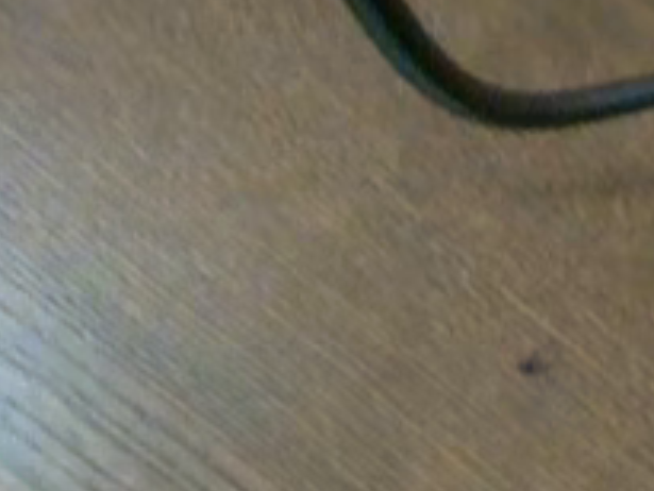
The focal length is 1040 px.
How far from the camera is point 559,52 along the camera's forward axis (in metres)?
0.22

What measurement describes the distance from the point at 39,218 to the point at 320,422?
0.09m

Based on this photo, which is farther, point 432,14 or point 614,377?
point 432,14

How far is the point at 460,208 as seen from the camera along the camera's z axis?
0.23 metres

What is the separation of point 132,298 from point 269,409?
0.04 m

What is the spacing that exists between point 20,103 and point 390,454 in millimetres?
124

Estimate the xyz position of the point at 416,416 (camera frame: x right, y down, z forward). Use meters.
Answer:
(0.020, 0.038, 0.227)

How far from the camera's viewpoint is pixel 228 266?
245 mm

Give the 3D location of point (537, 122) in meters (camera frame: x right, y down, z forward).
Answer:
(0.046, -0.027, 0.224)

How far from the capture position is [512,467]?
0.717 ft

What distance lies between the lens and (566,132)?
0.728 ft

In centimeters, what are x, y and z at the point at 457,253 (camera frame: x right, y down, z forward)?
(2.9, 0.2, 22.7)

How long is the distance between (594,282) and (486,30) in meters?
0.06

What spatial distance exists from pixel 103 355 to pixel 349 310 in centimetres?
6.1

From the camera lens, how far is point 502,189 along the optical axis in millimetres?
225

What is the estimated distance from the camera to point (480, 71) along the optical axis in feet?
0.75

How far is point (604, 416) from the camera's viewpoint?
213 millimetres

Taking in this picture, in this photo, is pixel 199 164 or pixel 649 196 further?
pixel 199 164

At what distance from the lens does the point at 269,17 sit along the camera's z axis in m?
0.25

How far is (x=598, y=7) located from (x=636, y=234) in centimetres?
5.0
